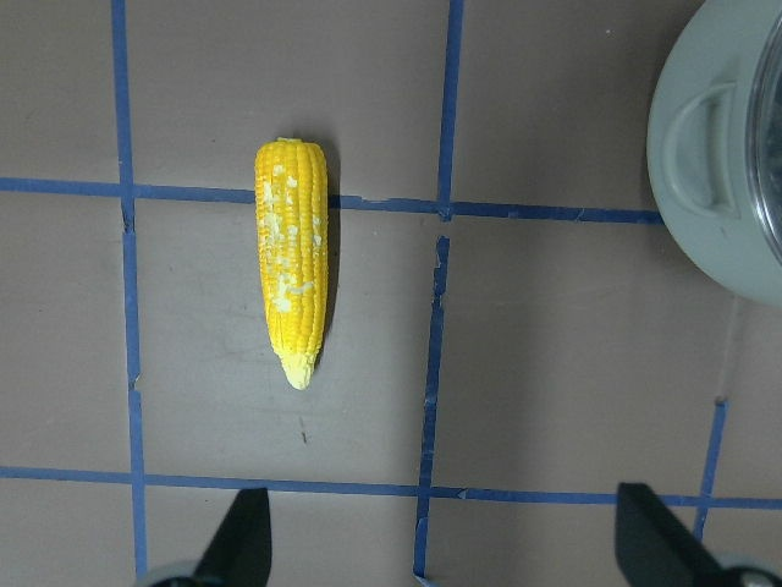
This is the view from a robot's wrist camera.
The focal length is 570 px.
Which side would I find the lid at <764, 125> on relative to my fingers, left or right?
I'm going with right.
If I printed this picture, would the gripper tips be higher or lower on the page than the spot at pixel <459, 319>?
The gripper tips are lower in the picture.
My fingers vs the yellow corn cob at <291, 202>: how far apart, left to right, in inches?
Should be 3.3 inches to the left.
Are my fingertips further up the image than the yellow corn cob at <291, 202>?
No.
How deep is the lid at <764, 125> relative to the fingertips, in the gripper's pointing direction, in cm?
The lid at <764, 125>: 15.1 centimeters.
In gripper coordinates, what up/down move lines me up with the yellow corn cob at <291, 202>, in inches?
It's 3.7 inches up in the gripper's frame.
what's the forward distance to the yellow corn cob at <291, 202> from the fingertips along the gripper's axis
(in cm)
23.0 centimeters ahead.
